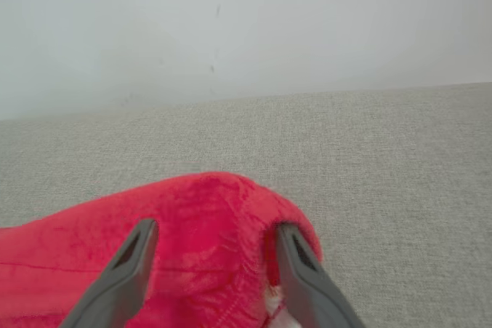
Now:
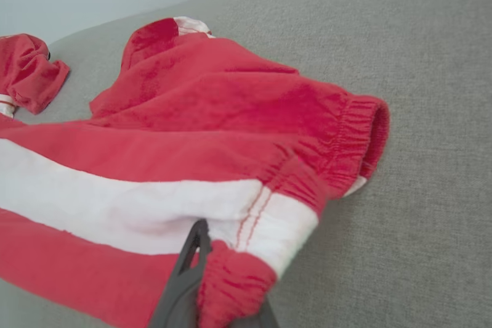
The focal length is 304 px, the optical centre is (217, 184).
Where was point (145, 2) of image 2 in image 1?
[21, 92]
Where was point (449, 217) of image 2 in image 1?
out of view
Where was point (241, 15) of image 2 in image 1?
[109, 161]
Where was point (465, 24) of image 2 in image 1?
[362, 224]
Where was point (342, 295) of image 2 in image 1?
out of view
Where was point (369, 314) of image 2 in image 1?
out of view
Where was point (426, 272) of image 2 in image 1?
out of view
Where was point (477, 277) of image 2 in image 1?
out of view
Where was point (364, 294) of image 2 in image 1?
out of view
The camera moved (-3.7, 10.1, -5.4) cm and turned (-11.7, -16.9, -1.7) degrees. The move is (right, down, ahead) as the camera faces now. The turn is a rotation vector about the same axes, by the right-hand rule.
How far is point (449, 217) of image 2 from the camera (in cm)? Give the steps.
Same point in image 1: out of view, so can't triangulate
Estimated depth ≈ 15.0 cm
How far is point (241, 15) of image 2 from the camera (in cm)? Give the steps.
Same point in image 1: (109, 161)
Lens distortion: small
With the camera's turn undone = (109, 161) rotated by (11.7, 16.9, 1.7) degrees = (203, 98)
Disparity in y = 98 - 15 = 83 px
Pixels from centre = 98 - 184 = -86 px
Depth = (focal length * move down - pixels from centre * move ahead) / disparity = (304 * 10.1 - (-86) * (-5.4)) / 83 = (3070.4 - 464.4) / 83 = 2606 / 83 = 31.4 cm
